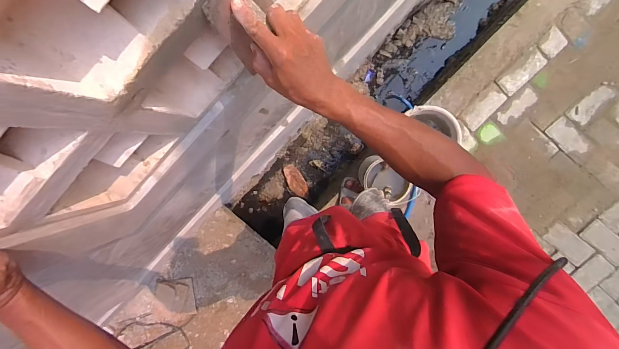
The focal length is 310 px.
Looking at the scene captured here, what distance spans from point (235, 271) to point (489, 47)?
1.381m

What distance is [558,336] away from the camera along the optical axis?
19.7cm

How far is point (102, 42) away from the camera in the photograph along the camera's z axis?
1.007 feet

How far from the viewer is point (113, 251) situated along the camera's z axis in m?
0.734

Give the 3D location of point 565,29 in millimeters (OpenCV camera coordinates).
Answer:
(996, -564, 1205)

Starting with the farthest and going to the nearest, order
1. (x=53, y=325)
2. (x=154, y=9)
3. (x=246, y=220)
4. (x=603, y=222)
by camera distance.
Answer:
(x=246, y=220) → (x=603, y=222) → (x=53, y=325) → (x=154, y=9)

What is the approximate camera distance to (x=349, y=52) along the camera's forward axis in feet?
3.393

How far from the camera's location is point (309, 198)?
1.676 metres

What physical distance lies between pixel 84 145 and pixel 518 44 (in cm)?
145.3

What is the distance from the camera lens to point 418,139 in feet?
1.300

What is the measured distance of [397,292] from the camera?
28.2 cm

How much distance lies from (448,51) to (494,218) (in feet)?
4.960

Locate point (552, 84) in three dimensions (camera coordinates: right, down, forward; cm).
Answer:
(92.8, -34.4, 118.4)

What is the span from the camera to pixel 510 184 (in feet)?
4.344

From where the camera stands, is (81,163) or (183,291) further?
(183,291)

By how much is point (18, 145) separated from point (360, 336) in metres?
0.411

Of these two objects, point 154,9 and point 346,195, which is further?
point 346,195

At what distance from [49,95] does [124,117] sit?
0.107 metres

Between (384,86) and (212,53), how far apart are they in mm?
1302

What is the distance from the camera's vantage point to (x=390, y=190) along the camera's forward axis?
3.850 feet

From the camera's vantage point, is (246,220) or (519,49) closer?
(519,49)

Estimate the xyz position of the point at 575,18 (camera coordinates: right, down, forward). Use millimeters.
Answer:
(1022, -600, 1191)

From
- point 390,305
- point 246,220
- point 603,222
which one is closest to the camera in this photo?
point 390,305
